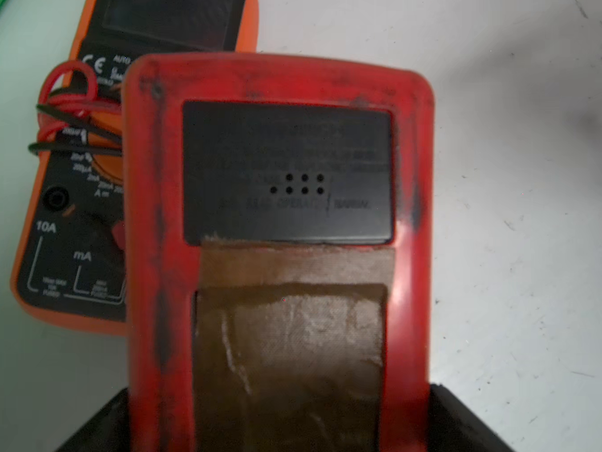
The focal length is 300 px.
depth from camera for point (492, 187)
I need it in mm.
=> 202 mm
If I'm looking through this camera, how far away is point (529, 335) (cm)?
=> 18.5 cm
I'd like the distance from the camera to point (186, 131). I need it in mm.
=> 65 mm
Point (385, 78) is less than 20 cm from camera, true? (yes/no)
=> yes
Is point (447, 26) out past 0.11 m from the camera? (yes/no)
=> yes
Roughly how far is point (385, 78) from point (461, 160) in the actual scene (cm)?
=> 15.3 cm
